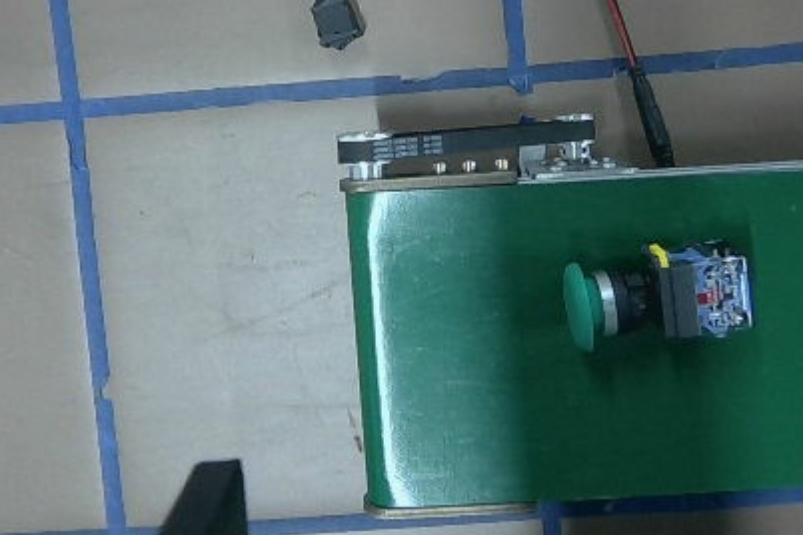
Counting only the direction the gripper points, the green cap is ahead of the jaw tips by 24cm.
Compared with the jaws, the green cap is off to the right.
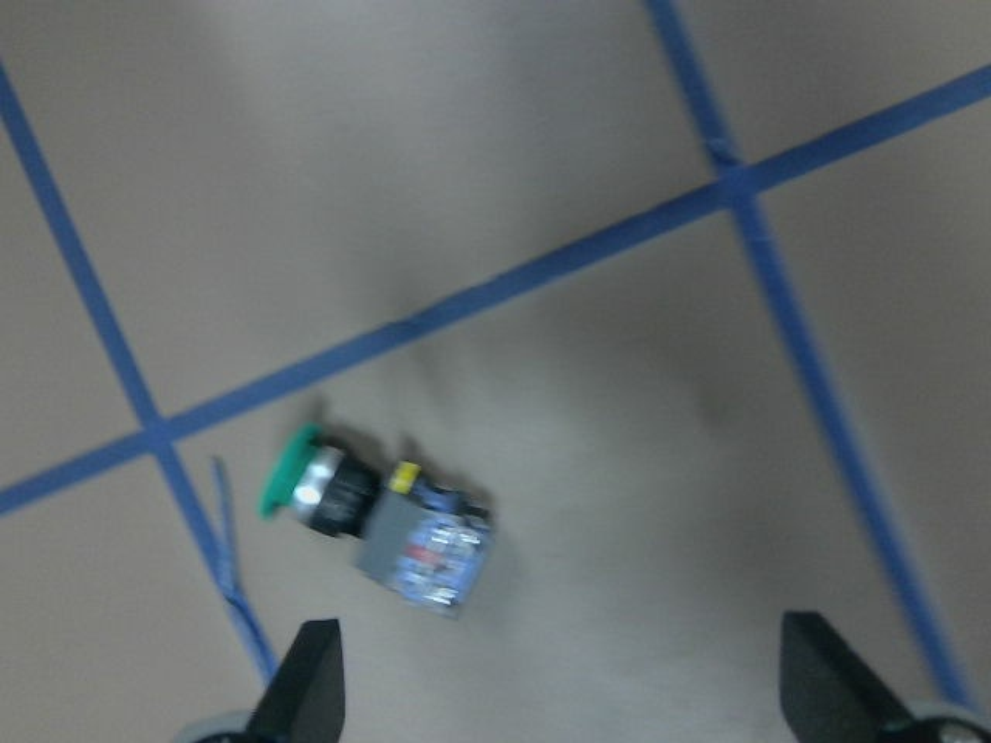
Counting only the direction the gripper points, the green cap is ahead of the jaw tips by 9cm.
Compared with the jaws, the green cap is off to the left.
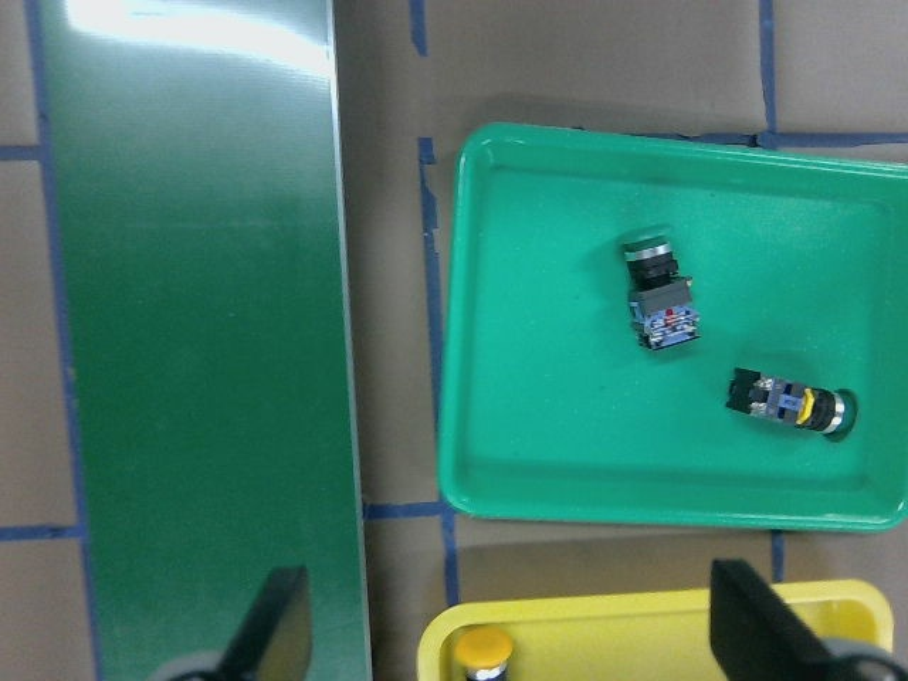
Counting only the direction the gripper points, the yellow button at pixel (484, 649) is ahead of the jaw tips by 26cm.
